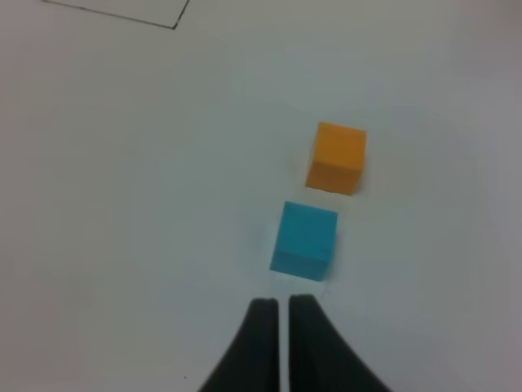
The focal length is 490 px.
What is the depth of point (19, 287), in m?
0.343
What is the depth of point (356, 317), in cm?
35.5
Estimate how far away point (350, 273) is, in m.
0.374
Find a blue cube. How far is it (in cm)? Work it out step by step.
Pixel: (303, 237)
Endpoints: (298, 276), (313, 207)
Apparent span = √((313 − 298)² + (276 − 207)²) = 71 px
Actual span ≈ 5.2 cm
Distance = focal length × actual span / apparent span = 490 × 5.2 / 71 = 35.9 cm
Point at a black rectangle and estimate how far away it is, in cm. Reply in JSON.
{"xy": [175, 24], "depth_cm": 51.3}
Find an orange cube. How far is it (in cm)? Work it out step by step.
Pixel: (336, 158)
Endpoints: (331, 192), (345, 127)
Apparent span = √((345 − 331)² + (192 − 127)²) = 66 px
Actual span ≈ 5.5 cm
Distance = focal length × actual span / apparent span = 490 × 5.5 / 66 = 40.8 cm
